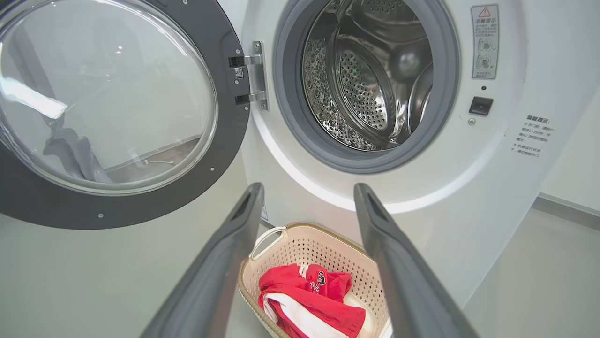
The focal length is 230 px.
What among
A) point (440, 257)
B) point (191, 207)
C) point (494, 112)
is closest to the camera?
point (494, 112)

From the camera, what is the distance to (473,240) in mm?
322

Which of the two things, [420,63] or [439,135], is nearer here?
[439,135]

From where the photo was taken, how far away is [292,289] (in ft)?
1.354

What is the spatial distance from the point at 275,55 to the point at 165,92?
0.649ft

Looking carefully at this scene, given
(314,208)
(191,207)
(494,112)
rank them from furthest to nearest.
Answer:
(191,207) → (314,208) → (494,112)

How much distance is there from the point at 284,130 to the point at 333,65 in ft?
1.123

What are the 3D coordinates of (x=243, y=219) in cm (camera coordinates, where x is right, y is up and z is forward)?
(-1.9, -1.8, 8.0)

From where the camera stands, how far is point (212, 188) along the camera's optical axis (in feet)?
2.868

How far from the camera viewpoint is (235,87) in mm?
425

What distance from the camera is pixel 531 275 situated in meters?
0.542

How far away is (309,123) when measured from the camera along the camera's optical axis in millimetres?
497

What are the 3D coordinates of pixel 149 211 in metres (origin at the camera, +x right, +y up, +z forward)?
(-0.261, -0.078, 0.405)

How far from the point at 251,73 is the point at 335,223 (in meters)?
0.347

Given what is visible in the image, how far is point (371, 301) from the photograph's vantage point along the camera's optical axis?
459 millimetres

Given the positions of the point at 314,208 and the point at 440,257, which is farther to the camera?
the point at 314,208

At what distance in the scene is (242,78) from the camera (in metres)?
0.430

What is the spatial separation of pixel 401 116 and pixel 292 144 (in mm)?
365

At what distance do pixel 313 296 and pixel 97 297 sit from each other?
513mm

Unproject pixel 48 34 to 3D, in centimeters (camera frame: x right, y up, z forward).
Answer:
(-28.1, 15.0, 24.2)

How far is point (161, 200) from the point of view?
410mm

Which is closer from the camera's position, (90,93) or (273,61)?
(90,93)

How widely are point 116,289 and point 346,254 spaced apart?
550 millimetres
